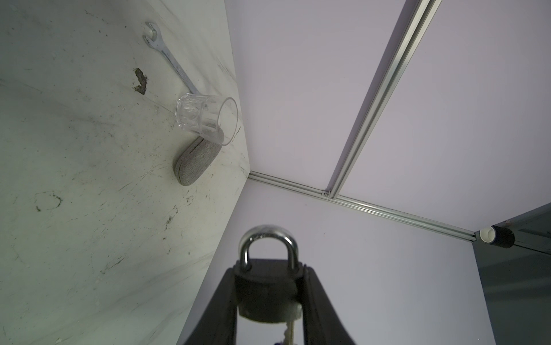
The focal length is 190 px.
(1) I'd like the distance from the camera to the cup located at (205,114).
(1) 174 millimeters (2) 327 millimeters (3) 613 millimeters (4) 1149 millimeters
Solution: 2
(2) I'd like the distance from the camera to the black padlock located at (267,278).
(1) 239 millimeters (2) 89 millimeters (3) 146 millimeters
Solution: 2
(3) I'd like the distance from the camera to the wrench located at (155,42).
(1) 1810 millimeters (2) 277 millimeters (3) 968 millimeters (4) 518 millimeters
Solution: 2
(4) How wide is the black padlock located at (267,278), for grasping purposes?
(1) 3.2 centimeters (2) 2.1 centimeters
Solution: 1
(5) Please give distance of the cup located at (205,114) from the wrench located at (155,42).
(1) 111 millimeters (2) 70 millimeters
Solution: 1
